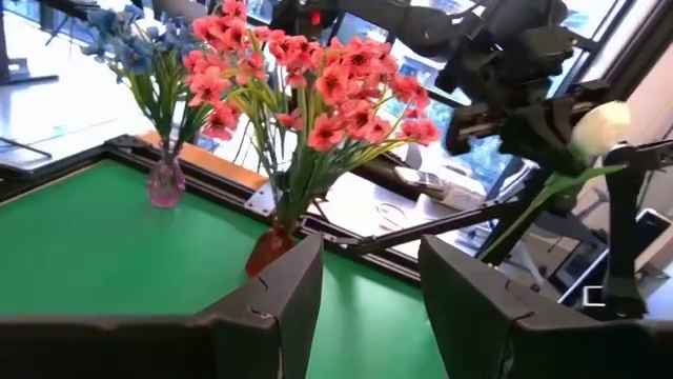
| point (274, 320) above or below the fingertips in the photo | below |
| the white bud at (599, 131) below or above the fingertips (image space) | above |
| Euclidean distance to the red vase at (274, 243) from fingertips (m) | 0.398 |
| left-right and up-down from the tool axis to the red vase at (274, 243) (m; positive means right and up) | (-0.104, -0.181) |
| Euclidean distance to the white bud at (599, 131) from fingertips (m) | 0.300 |
